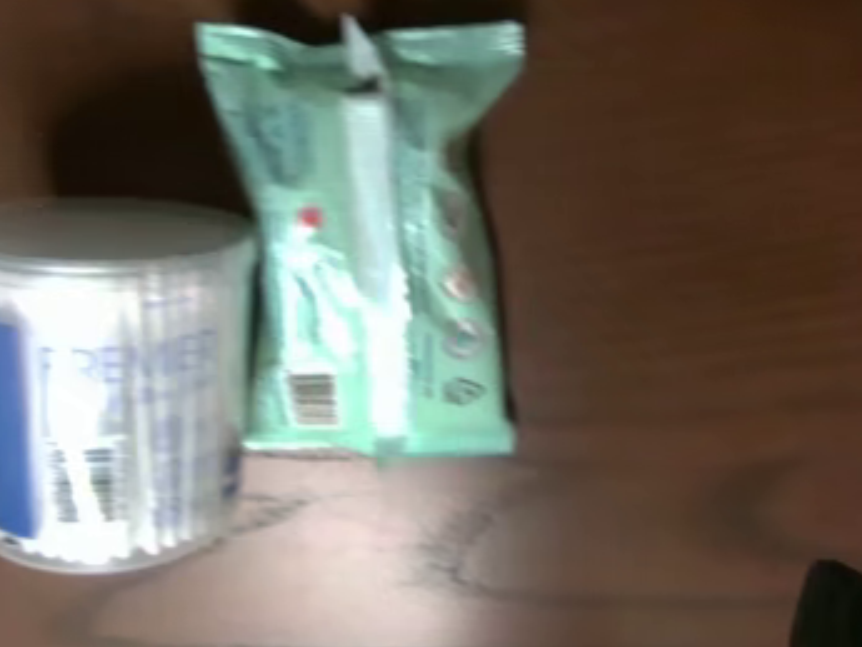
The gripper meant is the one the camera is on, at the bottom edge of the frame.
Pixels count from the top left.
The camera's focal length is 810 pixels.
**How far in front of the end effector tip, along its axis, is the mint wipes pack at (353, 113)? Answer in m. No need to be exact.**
0.14 meters.

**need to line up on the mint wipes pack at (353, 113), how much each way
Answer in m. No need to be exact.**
0.01 meters to the left; 0.04 meters up.

